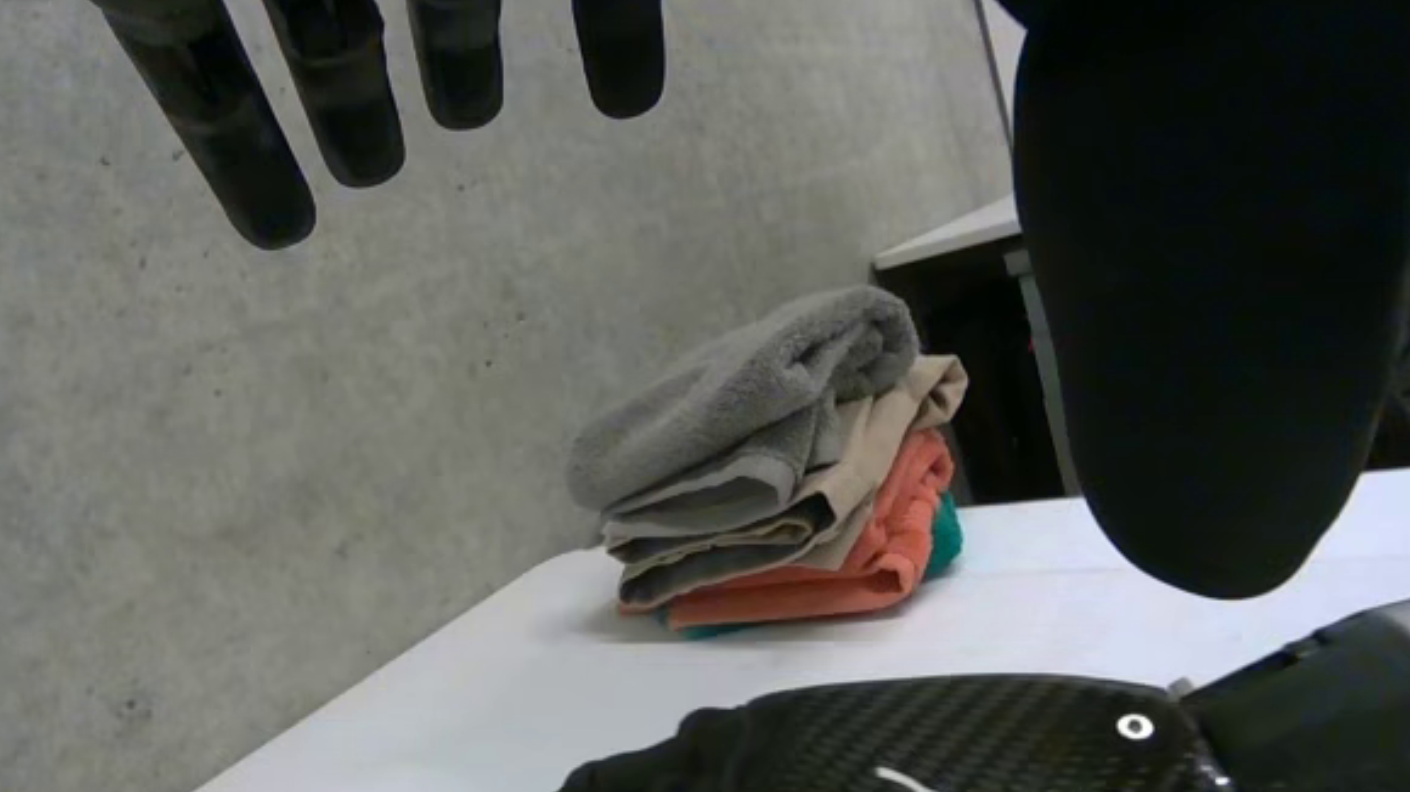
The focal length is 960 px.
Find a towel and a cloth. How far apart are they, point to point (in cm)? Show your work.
Towel: at (776, 375), depth ≈ 54.2 cm
Cloth: at (890, 557), depth ≈ 57.6 cm
Difference in the image plane ≈ 13.0 cm
Depth difference = 57.6 - 54.2 = 3.4 cm
Straight-line distance = sqrt(difference in the image plane^2 + depth difference^2) = sqrt(13.0^2 + 3.4^2) = 13.4 cm
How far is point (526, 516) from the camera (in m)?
0.979
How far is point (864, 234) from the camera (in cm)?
173.7
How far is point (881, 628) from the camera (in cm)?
57.7
